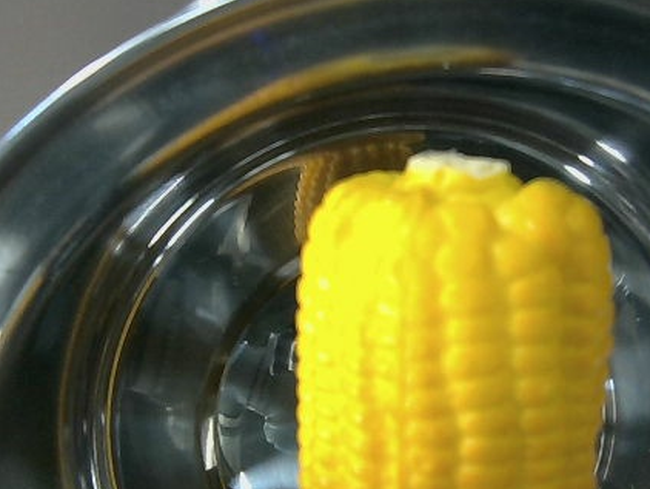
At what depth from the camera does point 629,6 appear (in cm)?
12.9

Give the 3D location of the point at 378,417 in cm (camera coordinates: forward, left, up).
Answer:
(11.4, -0.9, -2.8)

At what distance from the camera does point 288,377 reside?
0.217m

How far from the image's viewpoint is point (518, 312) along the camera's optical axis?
0.110m

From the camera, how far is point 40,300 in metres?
0.144

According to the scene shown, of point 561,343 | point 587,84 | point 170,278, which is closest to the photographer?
point 561,343

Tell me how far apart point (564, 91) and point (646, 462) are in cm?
12.8

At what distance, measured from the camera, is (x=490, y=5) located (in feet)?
0.426

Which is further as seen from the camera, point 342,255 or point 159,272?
point 159,272

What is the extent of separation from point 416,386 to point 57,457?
0.110 meters

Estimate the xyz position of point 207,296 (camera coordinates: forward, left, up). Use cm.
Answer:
(20.1, 3.3, -1.5)

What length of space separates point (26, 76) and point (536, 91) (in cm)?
18.0

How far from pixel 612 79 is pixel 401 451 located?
0.085m

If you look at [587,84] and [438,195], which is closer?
[438,195]

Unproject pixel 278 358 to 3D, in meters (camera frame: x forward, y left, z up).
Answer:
(0.217, 0.014, -0.035)

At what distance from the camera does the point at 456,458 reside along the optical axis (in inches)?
4.36

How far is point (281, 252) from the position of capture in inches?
7.96

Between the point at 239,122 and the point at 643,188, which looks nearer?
the point at 239,122

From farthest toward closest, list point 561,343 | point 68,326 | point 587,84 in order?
1. point 68,326
2. point 587,84
3. point 561,343

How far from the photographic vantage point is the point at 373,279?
11.3 centimetres

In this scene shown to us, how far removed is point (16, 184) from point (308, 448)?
69 millimetres

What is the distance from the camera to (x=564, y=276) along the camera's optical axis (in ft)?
0.368

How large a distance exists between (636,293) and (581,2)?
10.7 cm
